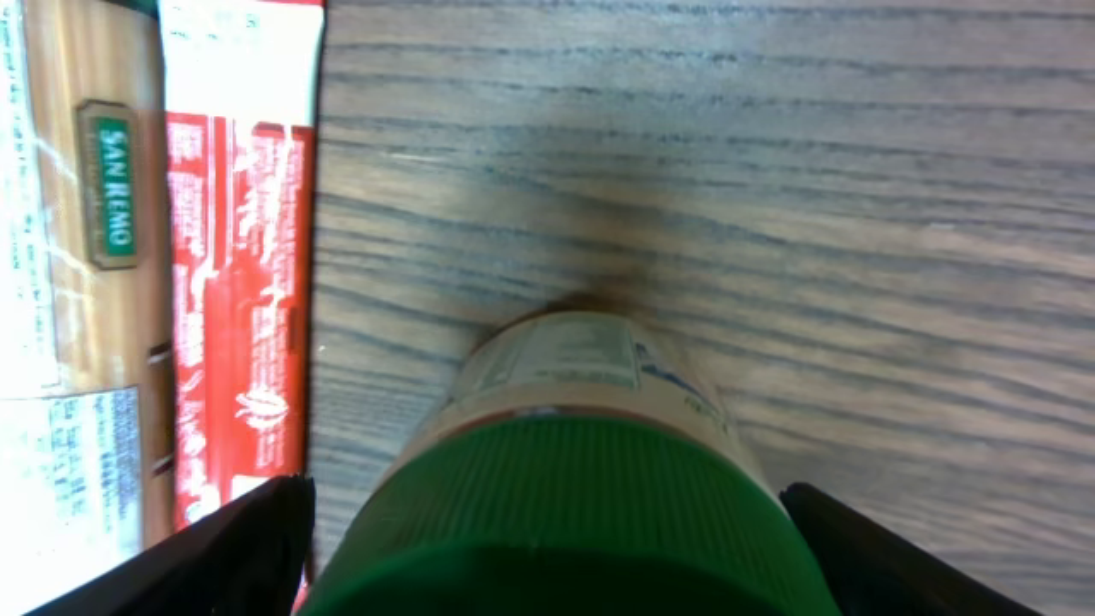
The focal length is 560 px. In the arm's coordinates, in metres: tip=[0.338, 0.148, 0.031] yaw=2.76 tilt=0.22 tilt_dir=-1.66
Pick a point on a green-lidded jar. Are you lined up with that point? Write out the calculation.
Green-lidded jar: pixel (572, 498)
Spot straight below the gripper: (553, 414)
Offset right in the picture ≈ 0.005 m
Offset up in the picture ≈ 0.020 m, after correcting for the viewing angle (in raw pixels, the point is below the landing spot)
Picture right, in the arm's axes = (cos(yaw), sin(yaw)) = (cos(2.76), sin(2.76)) = (-0.928, 0.372)
Picture up, in the arm's axes = (-sin(yaw), cos(yaw)) = (-0.372, -0.928)
Move = offset right × picture right + offset up × picture up = 0.005 × (-0.928, 0.372) + 0.020 × (-0.372, -0.928) = (-0.012, -0.017) m
Goal = tip + move = (0.338, 0.148) + (-0.012, -0.017) = (0.326, 0.131) m
Distance to move = √((-0.012)² + (-0.017)²) = 0.021 m
Lined up (within 0.02 m)? 0.021 ≥ 0.02, so no
